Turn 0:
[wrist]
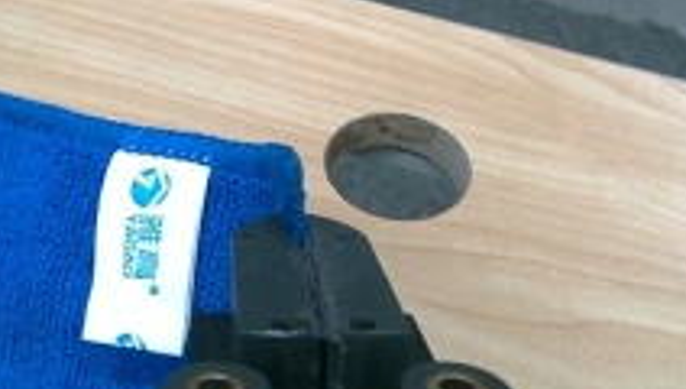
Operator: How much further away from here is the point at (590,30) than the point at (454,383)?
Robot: 47.2 inches.
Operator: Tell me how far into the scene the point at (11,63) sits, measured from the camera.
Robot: 10.5 inches.
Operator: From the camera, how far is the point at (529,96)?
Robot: 10.9 inches.
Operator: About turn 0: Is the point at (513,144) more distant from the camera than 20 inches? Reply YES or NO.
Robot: NO.
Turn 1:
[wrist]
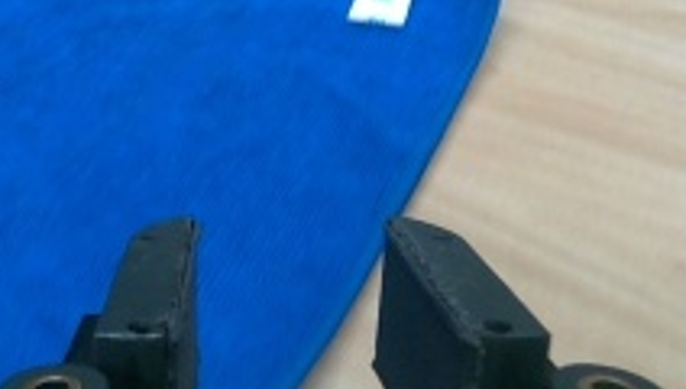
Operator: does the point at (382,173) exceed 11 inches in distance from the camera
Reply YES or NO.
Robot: NO.
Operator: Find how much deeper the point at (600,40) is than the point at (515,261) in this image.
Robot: 2.6 inches.
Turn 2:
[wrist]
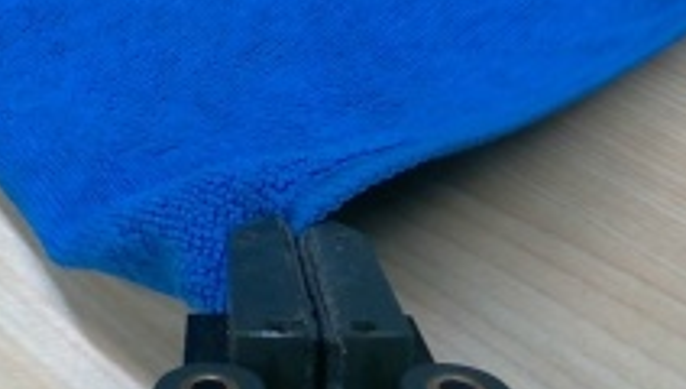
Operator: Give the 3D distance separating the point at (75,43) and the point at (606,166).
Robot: 5.9 inches.
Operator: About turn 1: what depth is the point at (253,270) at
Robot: 7.5 inches.
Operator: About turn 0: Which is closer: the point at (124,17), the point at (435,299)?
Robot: The point at (435,299).
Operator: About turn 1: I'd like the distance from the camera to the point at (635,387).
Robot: 2.9 inches.
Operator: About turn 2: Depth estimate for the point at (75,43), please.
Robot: 8.0 inches.
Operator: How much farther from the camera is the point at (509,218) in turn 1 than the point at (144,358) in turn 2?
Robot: 2.4 inches.
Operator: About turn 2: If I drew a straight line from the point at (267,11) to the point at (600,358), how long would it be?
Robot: 5.1 inches.
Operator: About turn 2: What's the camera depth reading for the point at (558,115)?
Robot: 7.8 inches.
